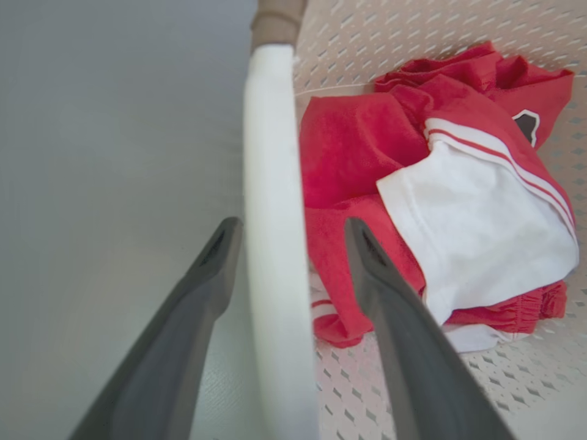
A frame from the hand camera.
Comparing the spot at pixel [518, 234] and the spot at pixel [58, 409], the more distant object is the spot at pixel [58, 409].
The camera sees the spot at pixel [406, 257] at a depth of 15 centimetres.
The 3D distance between the spot at pixel [484, 48] and the spot at pixel [418, 135] comes to 7 centimetres.
The depth at the spot at pixel [418, 135] is 16 centimetres.
From the viewpoint of this photo, the spot at pixel [484, 48] is 17 centimetres away.
A string stretched from the spot at pixel [406, 257] to the spot at pixel [58, 409] would measure 26 centimetres.
